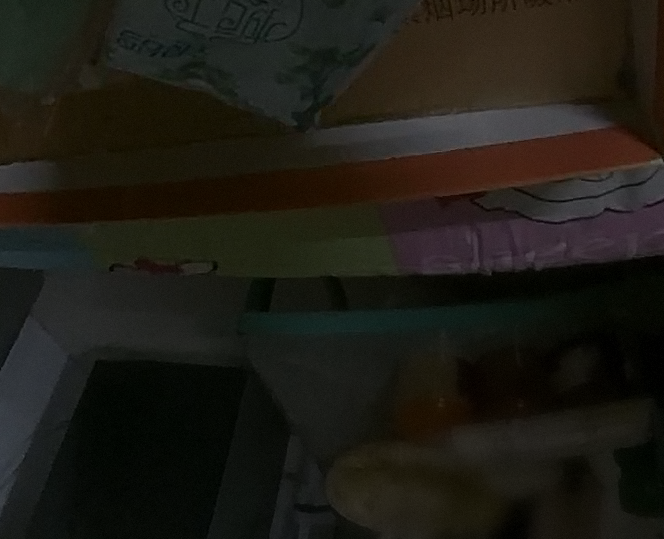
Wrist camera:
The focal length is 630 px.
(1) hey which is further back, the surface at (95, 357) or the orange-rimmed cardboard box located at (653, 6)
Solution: the surface at (95, 357)
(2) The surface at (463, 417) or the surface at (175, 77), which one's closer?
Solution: the surface at (175, 77)
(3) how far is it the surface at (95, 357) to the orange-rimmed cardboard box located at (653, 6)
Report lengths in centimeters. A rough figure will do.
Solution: 227 cm
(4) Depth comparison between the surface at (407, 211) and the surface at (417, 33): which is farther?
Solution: the surface at (407, 211)
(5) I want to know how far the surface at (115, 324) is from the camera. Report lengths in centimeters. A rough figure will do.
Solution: 195 cm
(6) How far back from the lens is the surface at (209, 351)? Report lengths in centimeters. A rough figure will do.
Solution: 197 cm
